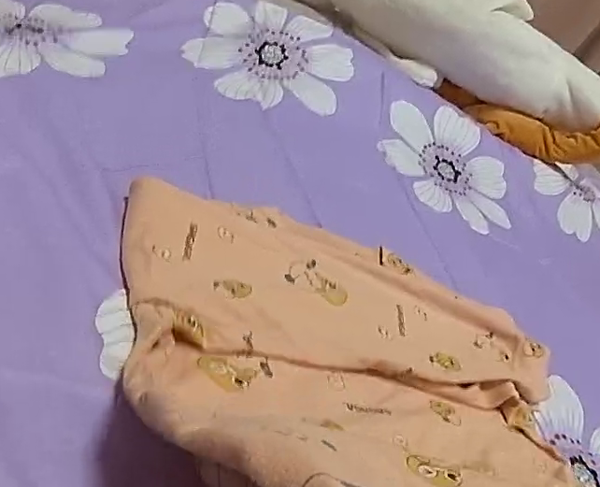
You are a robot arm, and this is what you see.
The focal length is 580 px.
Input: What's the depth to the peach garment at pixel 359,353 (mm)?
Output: Around 380 mm.
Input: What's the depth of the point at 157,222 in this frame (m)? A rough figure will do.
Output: Around 0.38 m.
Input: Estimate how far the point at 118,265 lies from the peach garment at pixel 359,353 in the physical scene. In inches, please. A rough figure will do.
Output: Around 7 in.
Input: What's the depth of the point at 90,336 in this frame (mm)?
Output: Around 294 mm.
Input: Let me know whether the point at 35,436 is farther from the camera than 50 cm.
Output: Nope.
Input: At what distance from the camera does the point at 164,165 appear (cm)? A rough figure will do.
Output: Around 47 cm.
